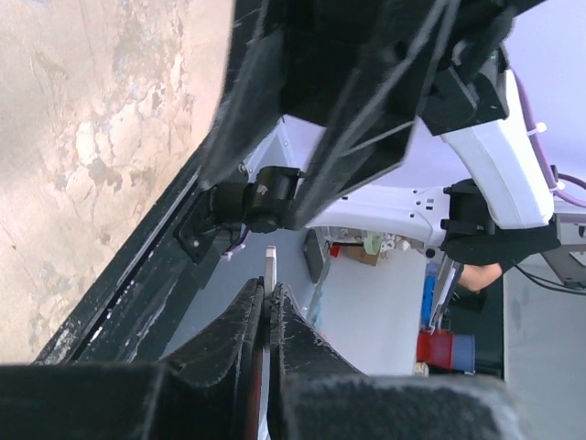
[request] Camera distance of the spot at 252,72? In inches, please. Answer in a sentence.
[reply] Looking through the camera, the spot at 252,72 is about 6.9 in away.
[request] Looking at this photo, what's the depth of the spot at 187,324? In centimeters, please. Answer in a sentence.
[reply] Along the camera's viewing axis, the spot at 187,324 is 56.5 cm out.
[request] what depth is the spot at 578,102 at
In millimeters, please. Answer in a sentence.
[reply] The spot at 578,102 has a depth from the camera of 622 mm.
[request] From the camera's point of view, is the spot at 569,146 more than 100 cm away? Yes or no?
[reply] no
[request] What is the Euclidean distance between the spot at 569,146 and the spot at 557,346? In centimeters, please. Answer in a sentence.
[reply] From the spot at 569,146 to the spot at 557,346 it is 254.3 cm.
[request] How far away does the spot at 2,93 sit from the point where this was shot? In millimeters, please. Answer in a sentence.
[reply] The estimated depth of the spot at 2,93 from the camera is 325 mm.
